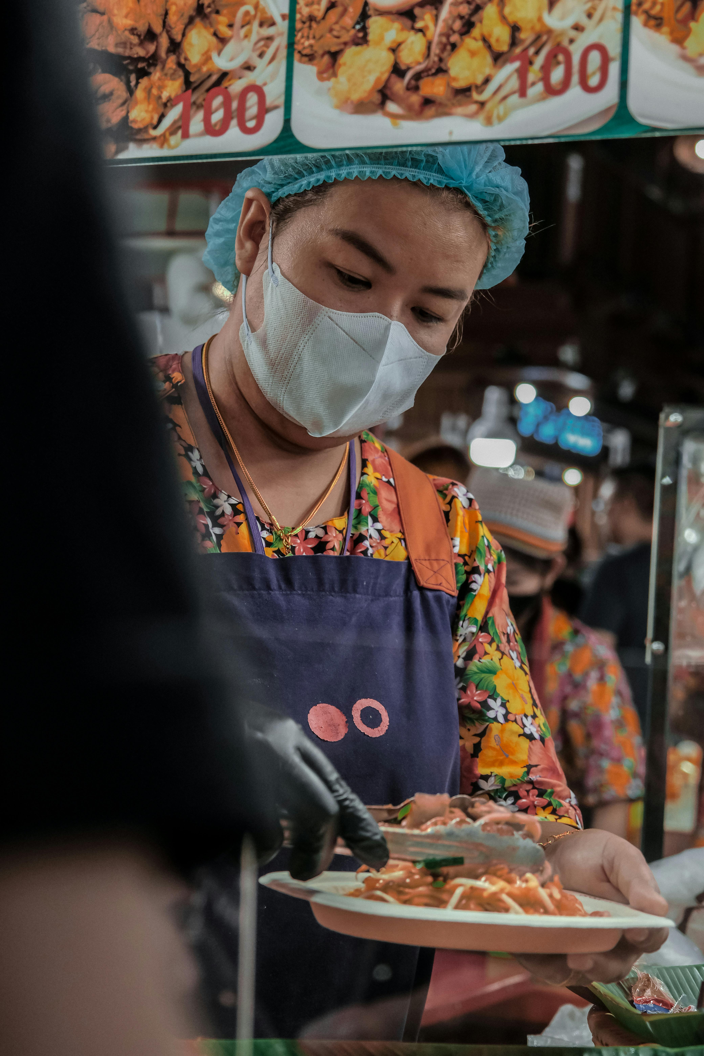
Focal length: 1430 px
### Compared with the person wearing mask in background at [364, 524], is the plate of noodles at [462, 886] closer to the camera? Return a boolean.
true

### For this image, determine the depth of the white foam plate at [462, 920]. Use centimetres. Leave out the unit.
92.5

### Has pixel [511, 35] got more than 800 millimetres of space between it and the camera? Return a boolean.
true

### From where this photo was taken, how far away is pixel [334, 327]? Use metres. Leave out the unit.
1.075

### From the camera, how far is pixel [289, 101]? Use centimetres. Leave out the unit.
102.6

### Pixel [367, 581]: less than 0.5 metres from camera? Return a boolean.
false

